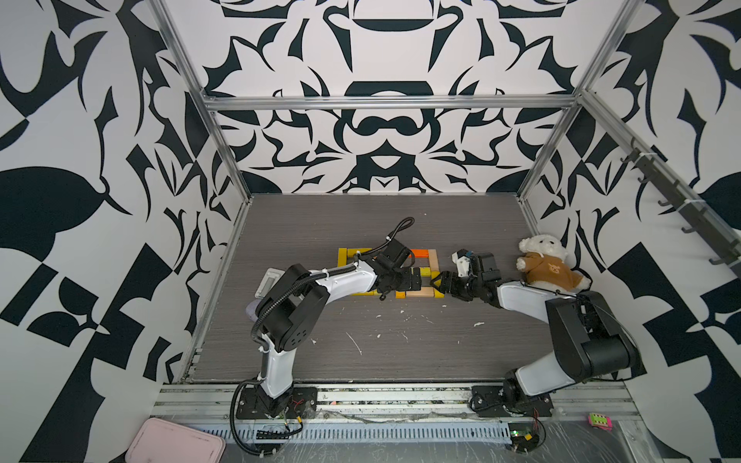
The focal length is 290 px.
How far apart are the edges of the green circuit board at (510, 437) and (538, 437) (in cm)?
6.6
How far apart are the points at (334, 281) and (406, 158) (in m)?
0.72
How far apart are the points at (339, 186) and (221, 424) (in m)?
0.87
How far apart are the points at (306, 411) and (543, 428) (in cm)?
58.2
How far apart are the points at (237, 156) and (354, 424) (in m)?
0.98
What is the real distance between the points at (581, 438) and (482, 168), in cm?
89.0
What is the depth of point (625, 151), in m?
0.75
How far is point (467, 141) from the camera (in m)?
1.09
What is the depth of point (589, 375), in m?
0.45
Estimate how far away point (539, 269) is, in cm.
92.6
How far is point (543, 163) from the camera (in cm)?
112.3
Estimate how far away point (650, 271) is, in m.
0.69
